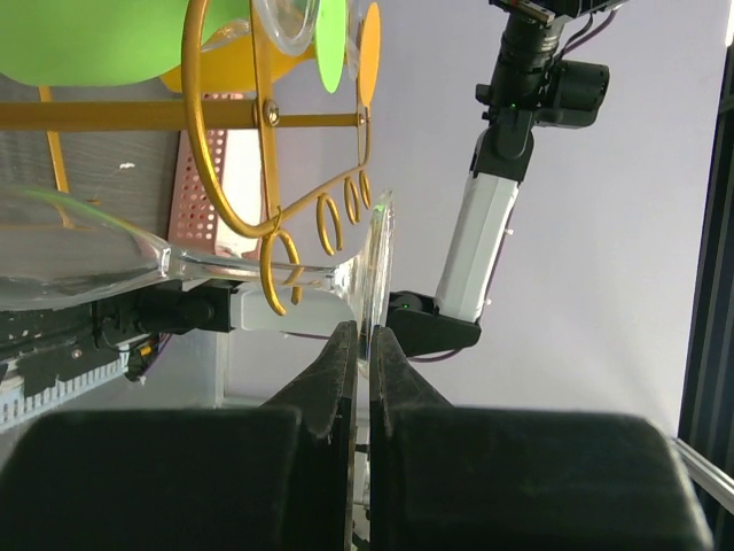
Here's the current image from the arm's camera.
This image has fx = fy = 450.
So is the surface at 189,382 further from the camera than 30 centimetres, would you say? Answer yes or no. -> yes
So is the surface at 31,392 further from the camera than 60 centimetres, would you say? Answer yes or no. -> no
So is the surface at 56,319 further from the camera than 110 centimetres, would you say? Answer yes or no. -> no
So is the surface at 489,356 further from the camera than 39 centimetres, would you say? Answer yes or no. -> yes
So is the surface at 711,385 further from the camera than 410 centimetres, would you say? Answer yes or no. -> no
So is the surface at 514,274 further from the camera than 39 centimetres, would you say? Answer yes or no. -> yes
